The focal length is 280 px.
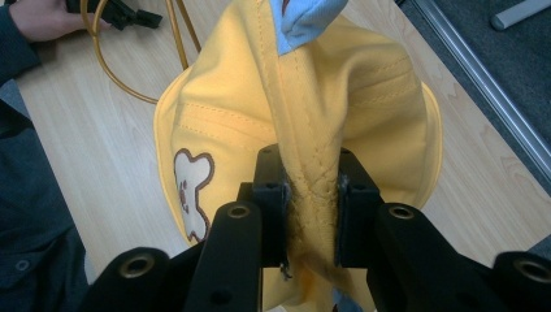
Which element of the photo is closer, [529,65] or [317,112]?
[317,112]

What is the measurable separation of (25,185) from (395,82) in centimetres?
53.0

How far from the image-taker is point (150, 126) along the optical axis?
16.48 inches

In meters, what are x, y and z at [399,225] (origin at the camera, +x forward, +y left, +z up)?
(0.067, -0.030, -0.017)

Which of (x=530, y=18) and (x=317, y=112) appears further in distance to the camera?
(x=530, y=18)

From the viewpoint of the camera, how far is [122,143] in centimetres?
41.2

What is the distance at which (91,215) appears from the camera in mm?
390

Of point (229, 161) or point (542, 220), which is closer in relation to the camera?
point (229, 161)

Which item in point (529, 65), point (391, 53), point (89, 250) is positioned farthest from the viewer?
point (529, 65)

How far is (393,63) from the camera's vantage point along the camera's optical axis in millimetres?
112

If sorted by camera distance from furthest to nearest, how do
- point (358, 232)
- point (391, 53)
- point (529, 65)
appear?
point (529, 65)
point (391, 53)
point (358, 232)

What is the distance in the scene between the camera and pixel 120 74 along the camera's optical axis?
0.435 m

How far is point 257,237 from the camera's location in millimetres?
63

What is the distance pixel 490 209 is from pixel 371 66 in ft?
1.374

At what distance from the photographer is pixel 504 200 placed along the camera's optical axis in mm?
405

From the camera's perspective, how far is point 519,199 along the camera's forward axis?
40.6 cm

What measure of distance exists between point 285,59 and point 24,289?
19.40 inches

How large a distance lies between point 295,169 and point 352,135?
0.056 meters

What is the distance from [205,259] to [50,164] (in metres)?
0.466

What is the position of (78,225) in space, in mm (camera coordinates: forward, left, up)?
(386, 271, -96)

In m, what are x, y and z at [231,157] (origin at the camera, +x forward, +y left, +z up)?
(0.117, 0.018, -0.001)

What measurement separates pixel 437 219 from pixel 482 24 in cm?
120.0

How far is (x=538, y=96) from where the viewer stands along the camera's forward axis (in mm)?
1111
